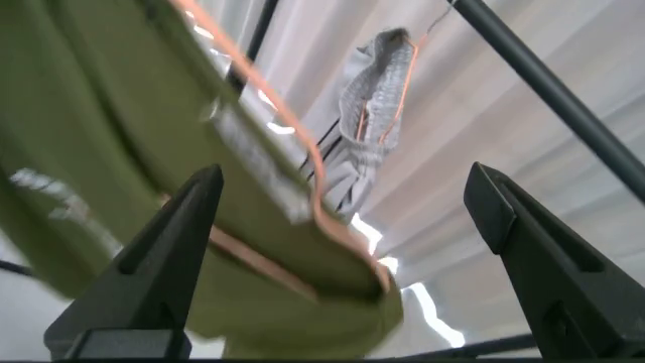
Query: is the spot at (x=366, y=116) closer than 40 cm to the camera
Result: No.
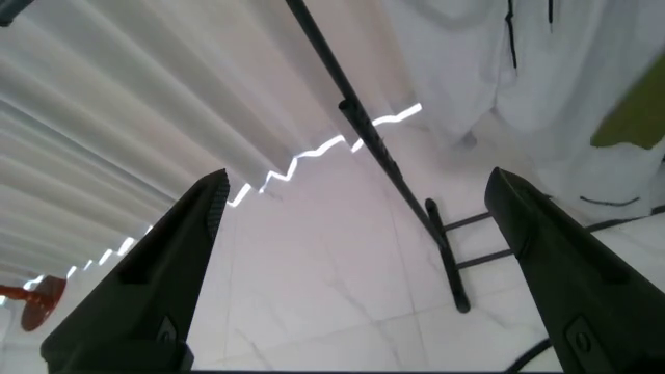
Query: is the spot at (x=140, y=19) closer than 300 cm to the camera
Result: Yes.
